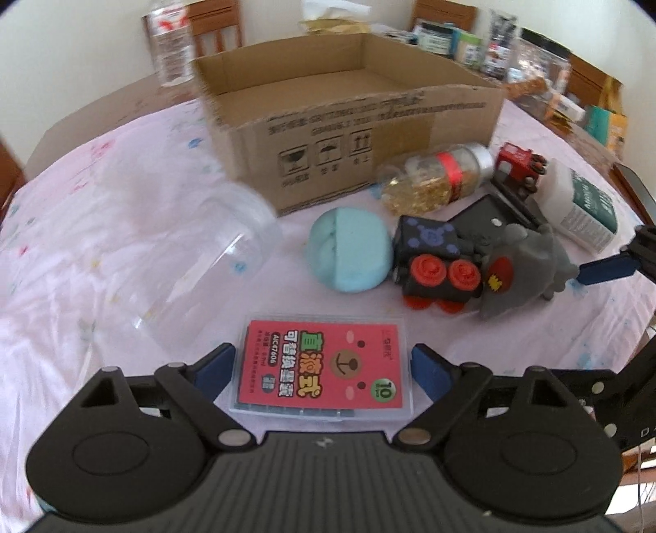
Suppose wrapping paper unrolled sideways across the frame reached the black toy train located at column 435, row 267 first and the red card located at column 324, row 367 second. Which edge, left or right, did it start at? right
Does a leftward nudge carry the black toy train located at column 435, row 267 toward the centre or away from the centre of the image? toward the centre
